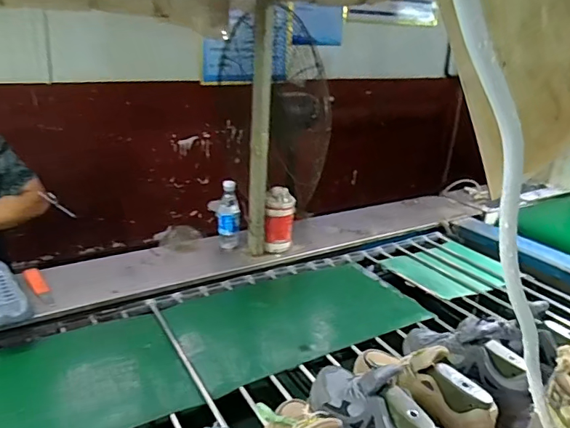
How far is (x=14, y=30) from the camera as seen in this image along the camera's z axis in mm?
1911

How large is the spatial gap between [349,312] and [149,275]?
1.803ft

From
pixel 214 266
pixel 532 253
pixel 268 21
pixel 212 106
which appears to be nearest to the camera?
pixel 268 21

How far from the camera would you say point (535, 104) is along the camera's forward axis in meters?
0.255

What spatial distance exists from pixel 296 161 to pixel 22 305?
3.422ft

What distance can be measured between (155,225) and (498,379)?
206.5 centimetres

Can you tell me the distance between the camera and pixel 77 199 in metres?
2.295

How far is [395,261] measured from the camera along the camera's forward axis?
146.9 cm

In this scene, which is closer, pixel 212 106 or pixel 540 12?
pixel 540 12

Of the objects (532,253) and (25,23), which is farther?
(25,23)

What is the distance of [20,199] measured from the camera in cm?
137.2

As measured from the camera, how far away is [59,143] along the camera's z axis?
7.019ft

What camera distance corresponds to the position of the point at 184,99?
2448mm

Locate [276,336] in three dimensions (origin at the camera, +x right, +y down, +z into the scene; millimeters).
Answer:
(-21, 313, 1190)

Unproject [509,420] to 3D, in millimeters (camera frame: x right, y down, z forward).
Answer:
(385, 355, 807)

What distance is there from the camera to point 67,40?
200.8 cm

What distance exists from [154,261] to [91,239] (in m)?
1.247

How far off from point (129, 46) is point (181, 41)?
0.884 ft

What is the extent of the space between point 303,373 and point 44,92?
5.750 feet

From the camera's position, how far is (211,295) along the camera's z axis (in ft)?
3.981

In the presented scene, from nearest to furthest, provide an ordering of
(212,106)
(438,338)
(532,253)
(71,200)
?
(438,338) → (532,253) → (71,200) → (212,106)

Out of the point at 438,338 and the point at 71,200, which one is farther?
the point at 71,200

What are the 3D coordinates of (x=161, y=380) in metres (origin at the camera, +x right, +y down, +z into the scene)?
(-0.260, 0.352, 0.984)
